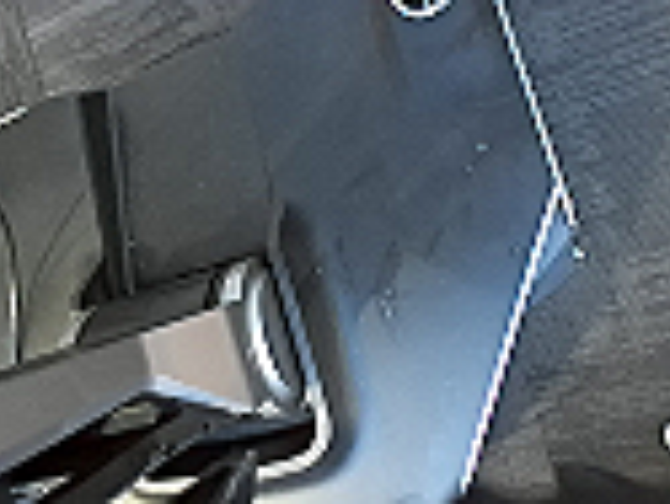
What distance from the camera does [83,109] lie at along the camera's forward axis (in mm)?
505

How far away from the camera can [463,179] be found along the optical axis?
0.39 meters

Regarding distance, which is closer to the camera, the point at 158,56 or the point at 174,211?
the point at 174,211

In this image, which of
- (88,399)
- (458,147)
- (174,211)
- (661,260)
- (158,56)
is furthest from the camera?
(158,56)

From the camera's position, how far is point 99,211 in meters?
0.49

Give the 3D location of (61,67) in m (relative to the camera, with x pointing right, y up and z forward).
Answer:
(-0.479, 0.324, 0.808)

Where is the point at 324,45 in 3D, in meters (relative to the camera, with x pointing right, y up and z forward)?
(-0.010, 0.189, 0.429)

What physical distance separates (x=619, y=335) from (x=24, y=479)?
2.242 ft

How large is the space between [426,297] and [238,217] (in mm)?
203

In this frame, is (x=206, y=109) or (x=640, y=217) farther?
(x=640, y=217)

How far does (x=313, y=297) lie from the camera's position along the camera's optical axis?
415 mm

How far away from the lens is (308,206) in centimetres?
42.4

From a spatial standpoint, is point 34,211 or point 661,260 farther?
point 661,260

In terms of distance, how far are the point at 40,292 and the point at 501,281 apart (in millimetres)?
469

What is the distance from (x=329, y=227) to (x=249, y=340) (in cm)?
13.2

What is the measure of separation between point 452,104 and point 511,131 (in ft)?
0.17

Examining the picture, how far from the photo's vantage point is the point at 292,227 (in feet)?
1.40

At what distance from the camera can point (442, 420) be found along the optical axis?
383mm

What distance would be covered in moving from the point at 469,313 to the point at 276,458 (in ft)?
0.68

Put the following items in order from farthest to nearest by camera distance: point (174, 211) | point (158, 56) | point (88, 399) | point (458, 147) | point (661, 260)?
1. point (158, 56)
2. point (661, 260)
3. point (174, 211)
4. point (458, 147)
5. point (88, 399)

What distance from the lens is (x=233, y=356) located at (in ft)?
1.03

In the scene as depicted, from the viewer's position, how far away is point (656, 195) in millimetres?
626

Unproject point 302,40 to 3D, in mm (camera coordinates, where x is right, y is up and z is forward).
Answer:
(-30, 197, 435)
